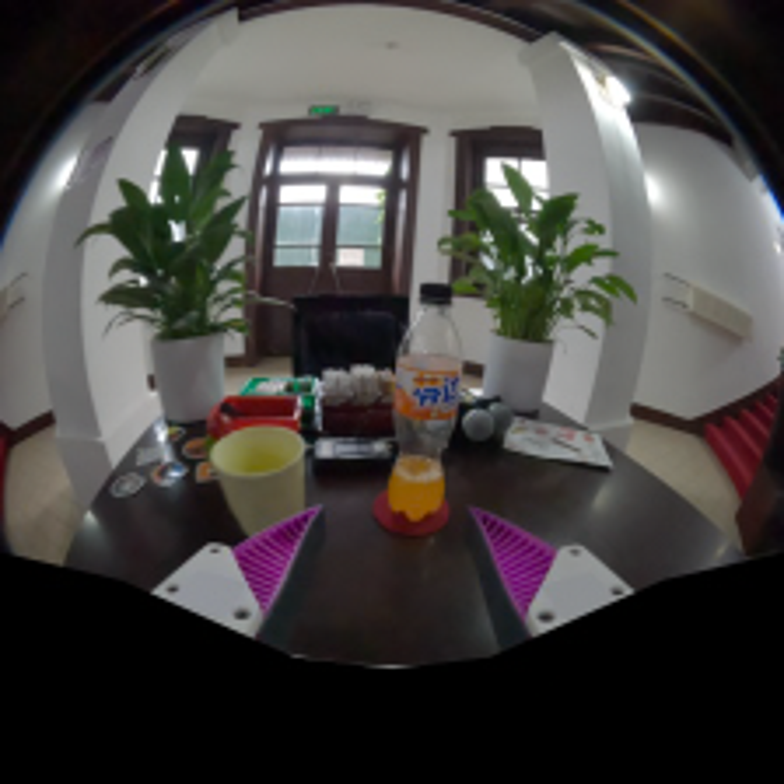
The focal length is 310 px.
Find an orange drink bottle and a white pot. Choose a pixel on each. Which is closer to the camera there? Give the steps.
Orange drink bottle: at (428, 369), depth ≈ 22.9 cm
White pot: at (190, 372), depth ≈ 37.7 cm
Depths: 22.9 < 37.7
Answer: orange drink bottle
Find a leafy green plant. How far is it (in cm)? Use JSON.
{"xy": [544, 299], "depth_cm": 47.0}
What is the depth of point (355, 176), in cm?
296.2
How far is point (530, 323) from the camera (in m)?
0.51
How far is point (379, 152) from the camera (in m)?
2.88
